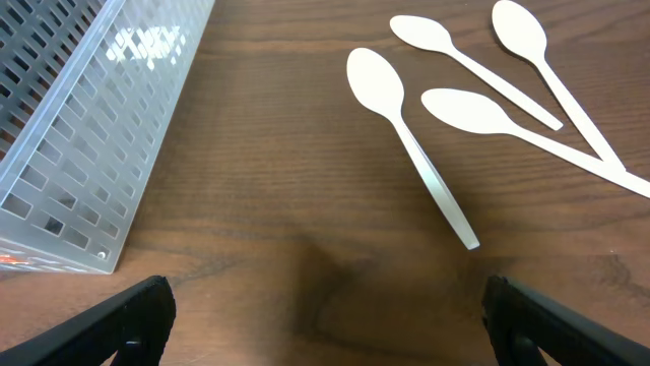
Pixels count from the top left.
Question: In the image from the wrist camera, what shift lines the gripper up on the white basket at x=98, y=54?
(A) left: 0.122 m and up: 0.060 m (B) left: 0.122 m and down: 0.060 m (C) right: 0.122 m and down: 0.060 m (D) right: 0.122 m and up: 0.060 m
Answer: (A) left: 0.122 m and up: 0.060 m

Question: What is the forward (approach-axis) distance from the jaw tips to the white basket?
(A) 0.117 m (B) 0.555 m (C) 0.053 m (D) 0.254 m
Answer: (A) 0.117 m

